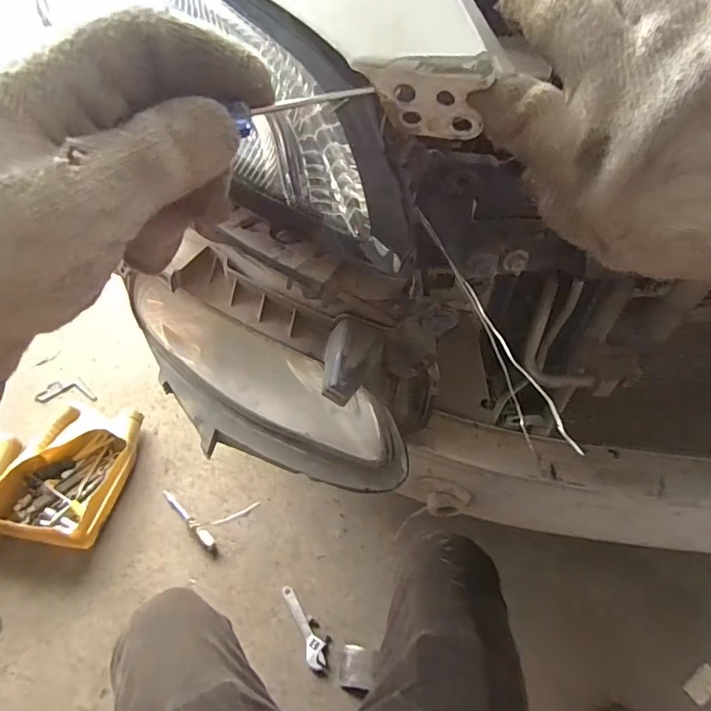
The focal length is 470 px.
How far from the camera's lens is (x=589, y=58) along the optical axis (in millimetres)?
166

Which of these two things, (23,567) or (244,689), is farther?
(23,567)

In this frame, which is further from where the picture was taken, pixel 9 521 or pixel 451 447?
pixel 9 521

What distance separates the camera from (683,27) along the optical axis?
15.3 cm

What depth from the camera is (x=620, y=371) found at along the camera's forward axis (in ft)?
1.400

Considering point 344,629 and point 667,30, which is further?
point 344,629

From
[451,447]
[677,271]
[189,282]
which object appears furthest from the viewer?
[451,447]

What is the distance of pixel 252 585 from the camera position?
897 millimetres

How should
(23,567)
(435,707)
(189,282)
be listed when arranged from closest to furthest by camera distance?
(189,282), (435,707), (23,567)

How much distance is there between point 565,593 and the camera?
87.0 centimetres

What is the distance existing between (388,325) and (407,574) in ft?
1.616

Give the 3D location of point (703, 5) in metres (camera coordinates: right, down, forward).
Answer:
(0.113, -0.114, 0.152)

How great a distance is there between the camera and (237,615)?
0.859 meters

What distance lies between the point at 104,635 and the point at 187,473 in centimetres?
32.1

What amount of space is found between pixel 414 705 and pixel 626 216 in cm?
55.6

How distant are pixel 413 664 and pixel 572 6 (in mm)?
615

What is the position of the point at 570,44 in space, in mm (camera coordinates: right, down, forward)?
(77, -112, 168)

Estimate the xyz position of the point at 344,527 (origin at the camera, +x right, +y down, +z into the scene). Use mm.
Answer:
(-23, 351, 954)

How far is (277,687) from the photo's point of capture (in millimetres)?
778

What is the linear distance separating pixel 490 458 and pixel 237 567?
71.7 centimetres

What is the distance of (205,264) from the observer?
31.9cm

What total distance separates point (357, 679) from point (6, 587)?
27.10 inches

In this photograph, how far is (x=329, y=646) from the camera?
82.3 cm
